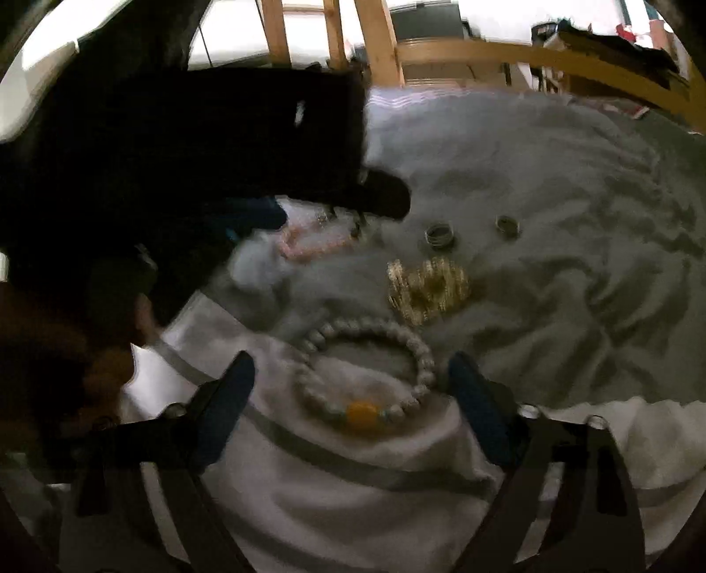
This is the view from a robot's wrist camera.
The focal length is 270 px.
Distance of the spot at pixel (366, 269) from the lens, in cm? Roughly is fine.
The depth is 18 centimeters.
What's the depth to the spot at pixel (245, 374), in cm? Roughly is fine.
It's 11 centimeters away.
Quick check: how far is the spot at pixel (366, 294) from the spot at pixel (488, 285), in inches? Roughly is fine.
3 inches or so.
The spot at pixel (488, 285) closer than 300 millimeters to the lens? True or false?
true
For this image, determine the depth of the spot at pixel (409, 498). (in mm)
Roughly 85 millimeters.
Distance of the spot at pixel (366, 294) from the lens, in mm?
The spot at pixel (366, 294) sits about 165 millimeters away.
